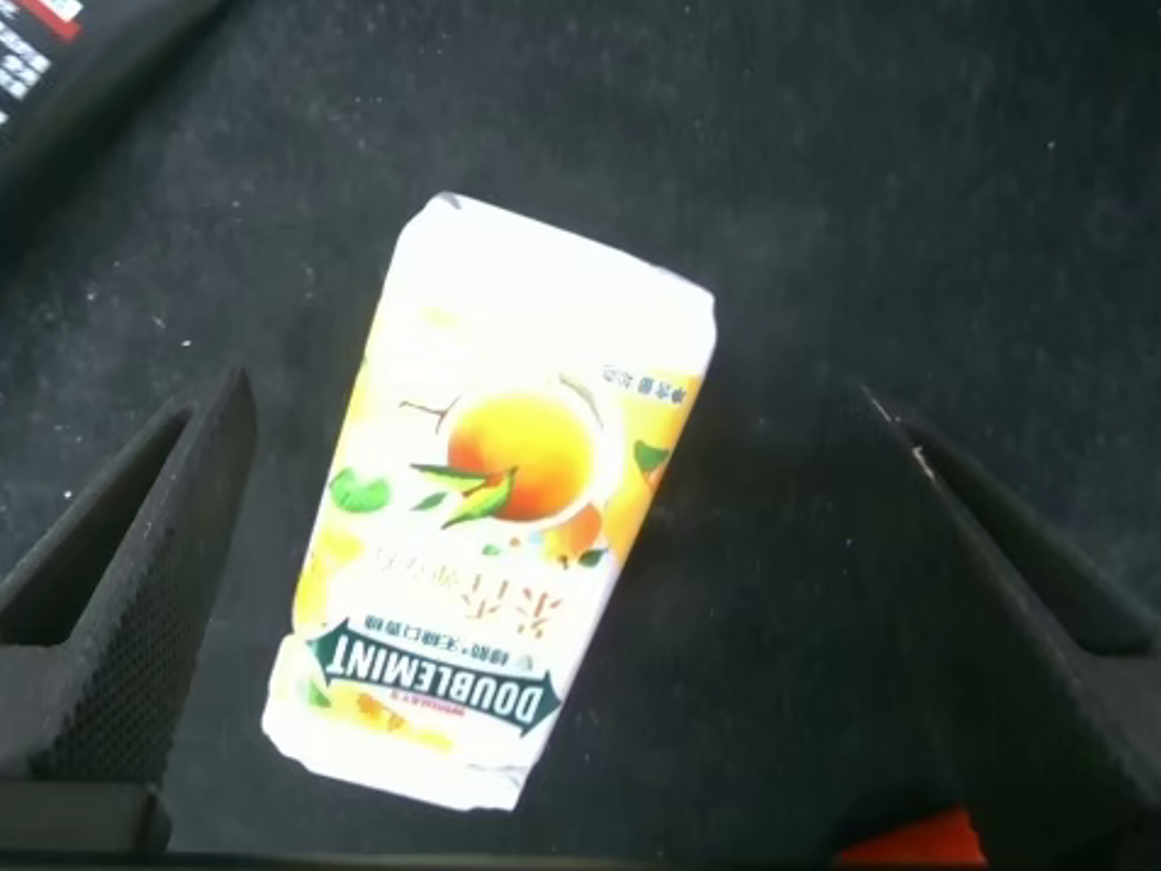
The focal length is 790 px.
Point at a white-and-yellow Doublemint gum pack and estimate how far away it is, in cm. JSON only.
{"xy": [500, 565], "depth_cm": 10.4}
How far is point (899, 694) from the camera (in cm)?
15.6
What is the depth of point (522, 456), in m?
0.099
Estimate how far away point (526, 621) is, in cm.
10.6
